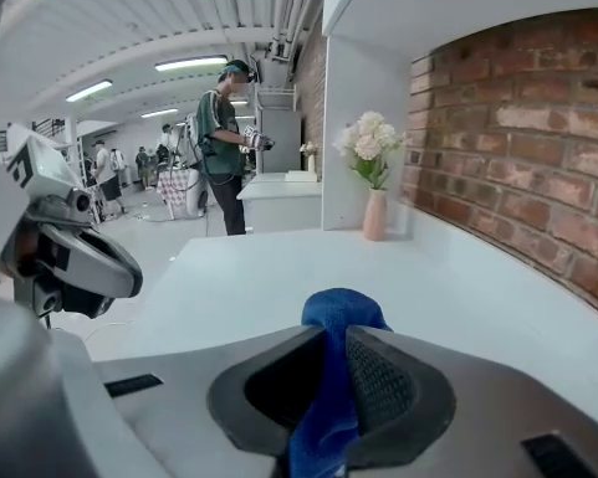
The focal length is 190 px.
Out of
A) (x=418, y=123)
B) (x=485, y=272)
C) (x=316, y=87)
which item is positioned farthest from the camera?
(x=316, y=87)

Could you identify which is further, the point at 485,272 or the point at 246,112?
the point at 246,112

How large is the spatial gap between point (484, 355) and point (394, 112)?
21.66 inches

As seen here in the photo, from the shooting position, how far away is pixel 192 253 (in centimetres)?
41.9

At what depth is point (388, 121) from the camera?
0.407 metres

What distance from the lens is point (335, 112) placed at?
0.394 meters

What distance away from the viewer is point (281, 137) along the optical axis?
89.57 inches

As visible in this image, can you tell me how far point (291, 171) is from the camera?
1.591m

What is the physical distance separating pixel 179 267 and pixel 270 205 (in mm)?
710

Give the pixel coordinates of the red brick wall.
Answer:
(558, 148)

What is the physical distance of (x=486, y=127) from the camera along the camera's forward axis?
0.244 metres

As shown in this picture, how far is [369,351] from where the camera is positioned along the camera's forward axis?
0.079m

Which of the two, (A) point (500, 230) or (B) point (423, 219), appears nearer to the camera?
(A) point (500, 230)

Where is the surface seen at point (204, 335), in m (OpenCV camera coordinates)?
(-0.125, 0.123, 0.225)

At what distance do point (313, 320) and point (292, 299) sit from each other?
0.586ft

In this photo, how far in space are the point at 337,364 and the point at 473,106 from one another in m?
0.547

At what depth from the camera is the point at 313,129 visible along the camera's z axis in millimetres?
1806

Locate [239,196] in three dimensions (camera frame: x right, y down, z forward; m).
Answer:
(-0.332, -0.230, 1.037)
